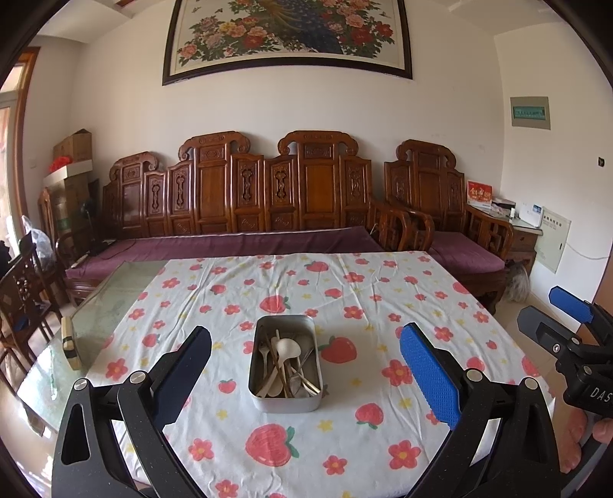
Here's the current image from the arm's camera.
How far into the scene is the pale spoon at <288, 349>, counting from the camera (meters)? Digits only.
0.44
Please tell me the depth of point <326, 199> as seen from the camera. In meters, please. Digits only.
1.47
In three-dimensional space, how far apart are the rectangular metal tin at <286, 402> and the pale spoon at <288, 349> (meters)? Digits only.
0.13
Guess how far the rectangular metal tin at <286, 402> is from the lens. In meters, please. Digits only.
0.32
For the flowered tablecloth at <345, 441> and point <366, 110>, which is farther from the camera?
point <366, 110>
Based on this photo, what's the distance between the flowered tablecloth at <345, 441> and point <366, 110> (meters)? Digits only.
1.70
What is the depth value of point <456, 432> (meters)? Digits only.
0.04
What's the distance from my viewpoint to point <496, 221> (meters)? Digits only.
1.15
